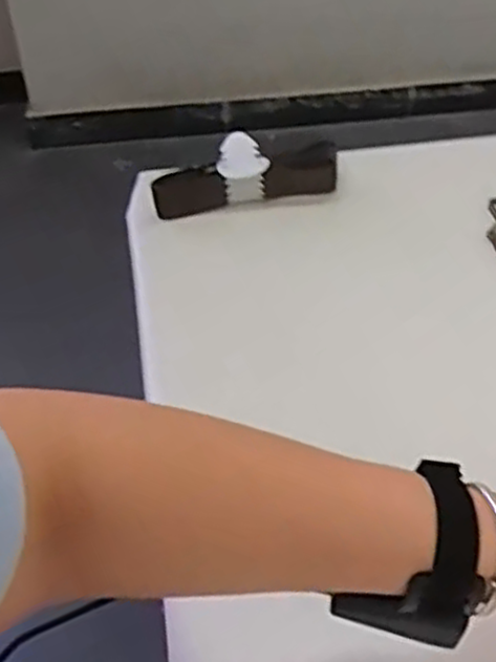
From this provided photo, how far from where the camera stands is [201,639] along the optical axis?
466 millimetres

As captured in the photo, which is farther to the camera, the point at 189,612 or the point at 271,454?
the point at 189,612

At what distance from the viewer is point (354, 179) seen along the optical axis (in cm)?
80.4

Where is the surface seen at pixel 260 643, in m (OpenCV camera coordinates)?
(0.008, 0.177, 0.462)

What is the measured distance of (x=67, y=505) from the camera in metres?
0.326

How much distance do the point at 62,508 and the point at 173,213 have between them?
48.2 cm

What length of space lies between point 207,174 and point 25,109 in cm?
176.8

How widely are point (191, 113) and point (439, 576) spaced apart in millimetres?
2179

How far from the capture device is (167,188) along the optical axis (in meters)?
0.751

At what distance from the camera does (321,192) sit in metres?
0.787

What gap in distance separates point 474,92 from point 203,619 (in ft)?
7.745

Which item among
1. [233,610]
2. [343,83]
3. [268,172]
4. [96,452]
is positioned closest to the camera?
[96,452]

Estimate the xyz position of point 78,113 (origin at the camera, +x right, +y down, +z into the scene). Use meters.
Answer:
(-0.527, -0.675, 2.381)

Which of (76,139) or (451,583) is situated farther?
(76,139)

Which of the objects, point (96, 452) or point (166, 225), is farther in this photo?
point (166, 225)

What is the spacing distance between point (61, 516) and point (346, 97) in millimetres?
2261

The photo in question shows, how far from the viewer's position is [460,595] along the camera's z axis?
36.2 centimetres

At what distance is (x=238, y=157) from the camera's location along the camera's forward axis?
0.758 m

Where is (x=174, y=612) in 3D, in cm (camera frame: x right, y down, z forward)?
(-4.2, 16.2, 47.1)

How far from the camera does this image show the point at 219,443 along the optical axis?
1.156 feet

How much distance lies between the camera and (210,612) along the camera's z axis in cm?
46.8

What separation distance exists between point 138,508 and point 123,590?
37 millimetres

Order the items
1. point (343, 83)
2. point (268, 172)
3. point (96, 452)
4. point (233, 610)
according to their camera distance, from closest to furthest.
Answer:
point (96, 452)
point (233, 610)
point (268, 172)
point (343, 83)
